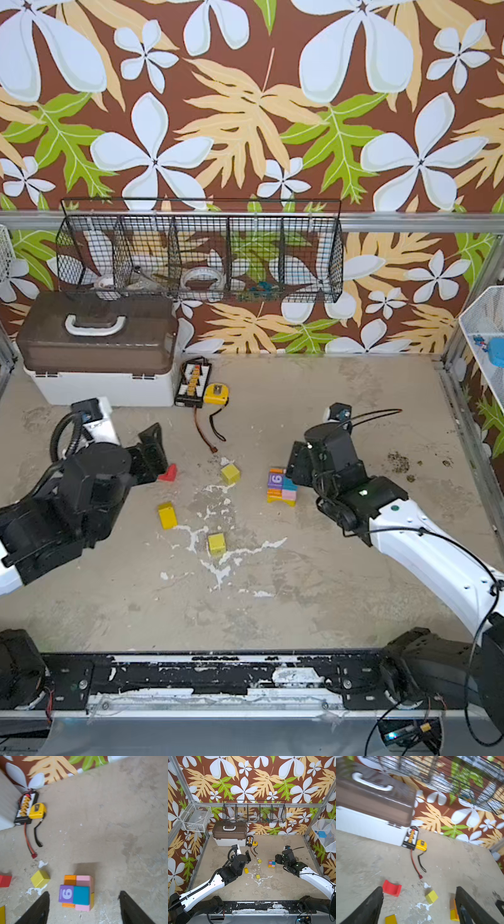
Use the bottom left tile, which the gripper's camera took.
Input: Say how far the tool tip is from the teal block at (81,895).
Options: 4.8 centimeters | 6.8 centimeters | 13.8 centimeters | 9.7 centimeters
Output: 9.7 centimeters
